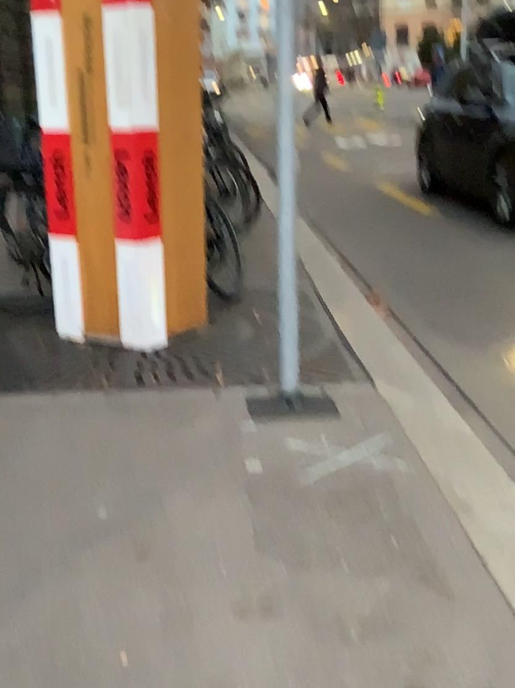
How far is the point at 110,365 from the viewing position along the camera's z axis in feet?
14.6

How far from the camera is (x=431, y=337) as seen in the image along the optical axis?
4.94 m

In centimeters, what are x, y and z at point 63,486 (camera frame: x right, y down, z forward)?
(-60, 44, 302)

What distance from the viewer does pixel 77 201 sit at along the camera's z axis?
4620mm

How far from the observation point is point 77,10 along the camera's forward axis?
441cm

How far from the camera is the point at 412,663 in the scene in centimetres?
207

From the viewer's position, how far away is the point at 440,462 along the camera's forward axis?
10.7ft

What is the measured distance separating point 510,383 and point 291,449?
1.38m

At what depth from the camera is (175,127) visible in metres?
4.68

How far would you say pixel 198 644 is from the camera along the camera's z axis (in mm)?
2137

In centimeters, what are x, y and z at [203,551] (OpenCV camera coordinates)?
(-14, 55, 258)

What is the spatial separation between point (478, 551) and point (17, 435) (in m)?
1.73

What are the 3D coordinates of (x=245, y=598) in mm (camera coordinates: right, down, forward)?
(-28, 610, 2339)

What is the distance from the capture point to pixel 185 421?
12.0ft
